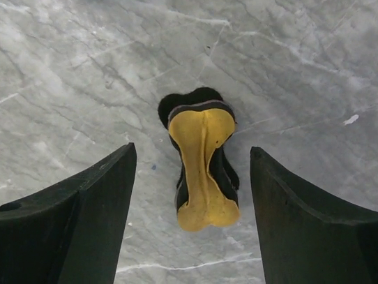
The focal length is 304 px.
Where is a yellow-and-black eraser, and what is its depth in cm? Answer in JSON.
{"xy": [203, 165], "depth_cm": 15.2}
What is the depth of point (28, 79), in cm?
17.4
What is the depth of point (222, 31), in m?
0.153
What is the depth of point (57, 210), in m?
0.071
